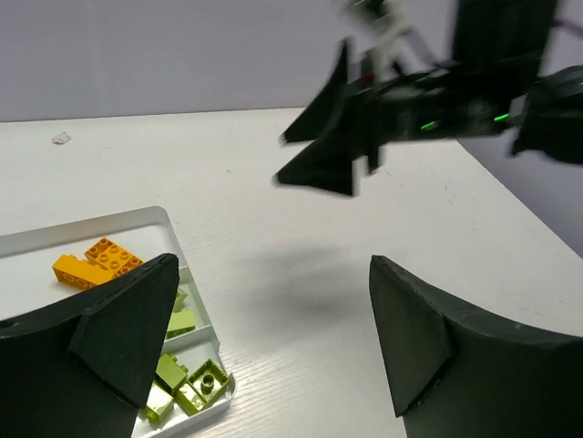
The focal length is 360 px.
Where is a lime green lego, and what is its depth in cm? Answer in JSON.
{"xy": [170, 374], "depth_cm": 34.9}
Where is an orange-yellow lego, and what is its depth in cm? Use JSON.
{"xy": [79, 274], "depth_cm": 39.3}
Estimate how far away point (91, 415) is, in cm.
8.5
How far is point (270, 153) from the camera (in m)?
0.660
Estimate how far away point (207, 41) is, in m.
0.593
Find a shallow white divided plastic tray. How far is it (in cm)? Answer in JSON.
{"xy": [29, 253], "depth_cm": 42.7}
